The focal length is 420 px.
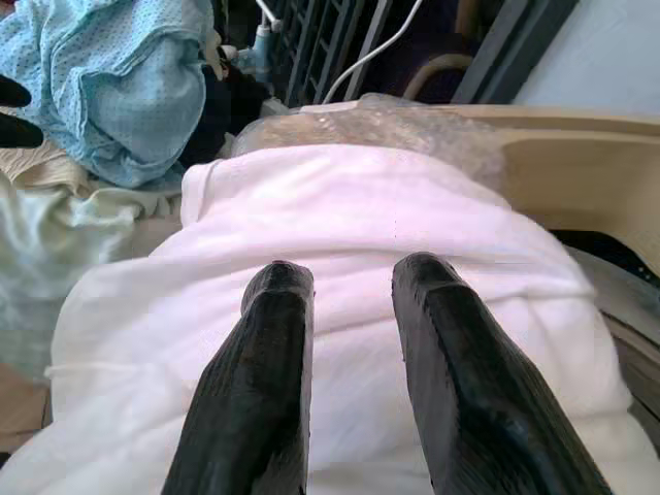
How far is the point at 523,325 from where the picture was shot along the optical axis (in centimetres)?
14.6

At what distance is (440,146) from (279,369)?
0.648 ft

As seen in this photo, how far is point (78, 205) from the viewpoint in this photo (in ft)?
1.339

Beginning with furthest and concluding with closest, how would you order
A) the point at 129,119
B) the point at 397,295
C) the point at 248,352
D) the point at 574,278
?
the point at 129,119 → the point at 574,278 → the point at 397,295 → the point at 248,352

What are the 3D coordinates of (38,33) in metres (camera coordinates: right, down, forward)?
(-0.270, -0.195, 0.387)

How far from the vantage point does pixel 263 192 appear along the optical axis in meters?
0.221

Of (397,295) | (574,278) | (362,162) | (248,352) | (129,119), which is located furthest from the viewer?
(129,119)

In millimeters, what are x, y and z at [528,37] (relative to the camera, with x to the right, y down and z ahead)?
(277, -290, 587)

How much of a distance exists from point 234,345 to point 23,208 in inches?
16.89

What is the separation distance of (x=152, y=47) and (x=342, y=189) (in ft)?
1.047

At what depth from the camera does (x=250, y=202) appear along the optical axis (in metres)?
0.217

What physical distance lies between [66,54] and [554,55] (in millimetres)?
585

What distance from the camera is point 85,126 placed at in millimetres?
392

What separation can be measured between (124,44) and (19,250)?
8.52 inches

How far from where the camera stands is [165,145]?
422 millimetres

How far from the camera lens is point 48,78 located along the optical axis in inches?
15.48

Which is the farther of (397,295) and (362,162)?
(362,162)

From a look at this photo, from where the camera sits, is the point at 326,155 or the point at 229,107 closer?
the point at 326,155

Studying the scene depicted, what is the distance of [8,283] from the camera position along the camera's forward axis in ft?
1.281

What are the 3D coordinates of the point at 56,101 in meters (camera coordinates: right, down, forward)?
(-0.256, -0.133, 0.389)

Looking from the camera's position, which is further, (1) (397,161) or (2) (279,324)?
(1) (397,161)

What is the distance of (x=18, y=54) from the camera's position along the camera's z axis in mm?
384

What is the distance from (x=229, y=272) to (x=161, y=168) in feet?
0.929
